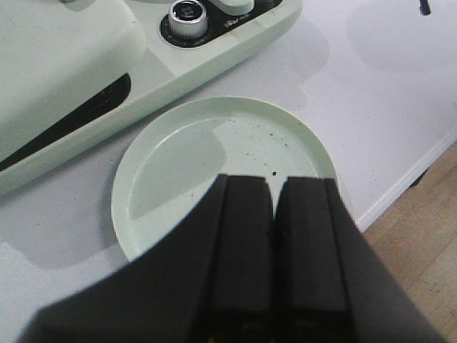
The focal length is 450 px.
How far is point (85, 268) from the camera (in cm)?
34.4
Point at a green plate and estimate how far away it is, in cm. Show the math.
Location: (184, 154)
Opposite edges: (112, 197), (310, 130)
Apparent size = sqrt((310 - 112)**2 + (197 - 130)**2) = 209 px
Real size ~ 17.8 cm
Depth = focal length * real size / apparent size = 450 * 17.8 / 209 = 38.3 cm
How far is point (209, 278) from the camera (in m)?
0.073
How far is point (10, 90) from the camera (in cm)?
29.2
